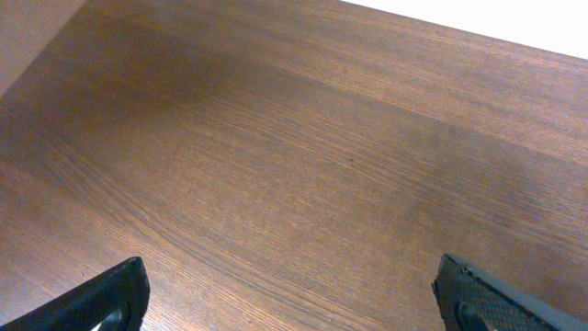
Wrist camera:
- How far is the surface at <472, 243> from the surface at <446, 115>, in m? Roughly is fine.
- 0.15 m
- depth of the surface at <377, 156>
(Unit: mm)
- 356 mm
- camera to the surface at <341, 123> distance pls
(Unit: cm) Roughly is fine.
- 38 cm
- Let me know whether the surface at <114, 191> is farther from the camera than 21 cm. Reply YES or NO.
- YES
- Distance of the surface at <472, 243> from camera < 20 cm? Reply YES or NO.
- NO
